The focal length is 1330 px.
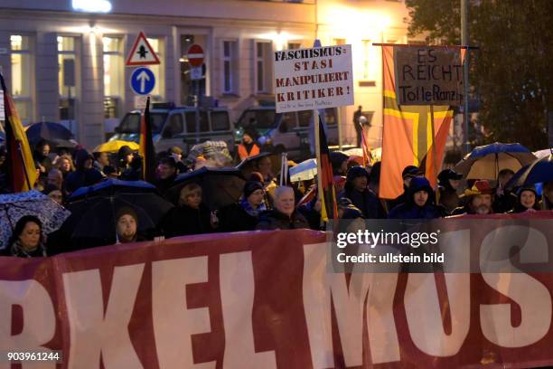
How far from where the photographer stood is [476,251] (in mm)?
10266

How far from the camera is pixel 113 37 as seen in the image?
1580 inches

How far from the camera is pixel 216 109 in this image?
3578 centimetres

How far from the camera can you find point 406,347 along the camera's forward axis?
9.95 metres

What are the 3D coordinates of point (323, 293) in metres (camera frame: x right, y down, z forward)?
(0.34, 0.80, 9.78)

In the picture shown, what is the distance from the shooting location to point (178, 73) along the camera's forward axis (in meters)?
41.8

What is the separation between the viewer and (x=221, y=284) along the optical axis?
9531mm

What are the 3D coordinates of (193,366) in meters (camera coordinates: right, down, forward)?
(-0.58, 1.27, 9.29)

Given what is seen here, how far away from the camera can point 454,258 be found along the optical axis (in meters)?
10.2

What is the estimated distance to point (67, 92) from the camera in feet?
127

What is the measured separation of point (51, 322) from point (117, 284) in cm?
53

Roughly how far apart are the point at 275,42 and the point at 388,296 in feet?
117

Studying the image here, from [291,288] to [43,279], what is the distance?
1.85 metres

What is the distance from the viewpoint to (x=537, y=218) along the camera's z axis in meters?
10.5

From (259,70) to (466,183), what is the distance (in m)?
28.6

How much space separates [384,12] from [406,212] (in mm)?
38483

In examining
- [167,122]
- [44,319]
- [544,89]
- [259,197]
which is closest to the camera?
[44,319]

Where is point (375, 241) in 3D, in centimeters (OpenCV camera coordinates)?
(74, 43, 1003)

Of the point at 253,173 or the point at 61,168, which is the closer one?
the point at 253,173

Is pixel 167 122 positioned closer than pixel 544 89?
No

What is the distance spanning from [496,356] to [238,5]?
3424cm

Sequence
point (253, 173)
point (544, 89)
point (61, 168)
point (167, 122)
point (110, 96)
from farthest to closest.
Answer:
1. point (110, 96)
2. point (167, 122)
3. point (544, 89)
4. point (61, 168)
5. point (253, 173)

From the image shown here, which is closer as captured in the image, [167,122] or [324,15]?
[167,122]
